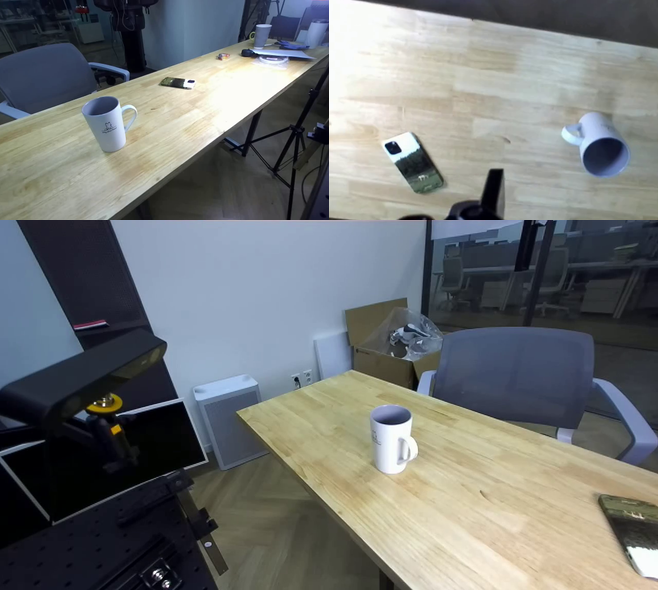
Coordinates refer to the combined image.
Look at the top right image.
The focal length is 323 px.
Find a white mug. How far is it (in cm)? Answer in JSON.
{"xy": [598, 133], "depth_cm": 56.0}
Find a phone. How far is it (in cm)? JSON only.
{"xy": [413, 162], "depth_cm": 70.7}
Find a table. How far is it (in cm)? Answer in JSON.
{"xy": [530, 84], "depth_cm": 62.9}
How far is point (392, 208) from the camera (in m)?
0.78
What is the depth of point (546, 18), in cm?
127.1
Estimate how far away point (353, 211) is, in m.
0.79
